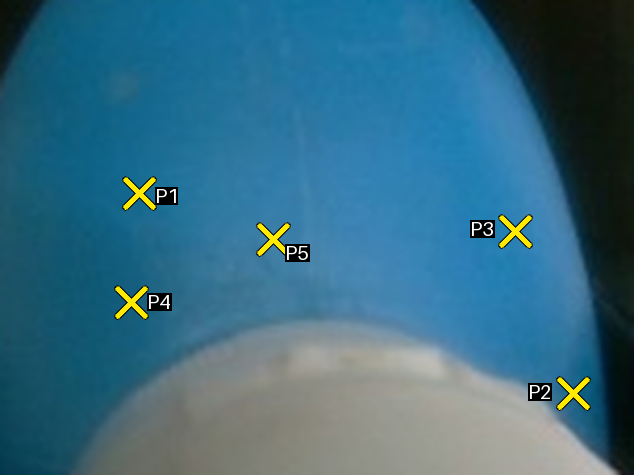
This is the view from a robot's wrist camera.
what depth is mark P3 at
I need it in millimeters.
The depth is 82 mm.
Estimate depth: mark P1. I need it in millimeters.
Around 74 mm.
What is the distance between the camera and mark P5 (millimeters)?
72 mm from the camera.
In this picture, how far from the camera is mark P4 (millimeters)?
Roughly 71 mm from the viewpoint.
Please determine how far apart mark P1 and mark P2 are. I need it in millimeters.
Approximately 41 mm.
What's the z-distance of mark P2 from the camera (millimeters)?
Roughly 82 mm.
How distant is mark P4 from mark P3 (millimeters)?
Roughly 34 mm in a straight line.
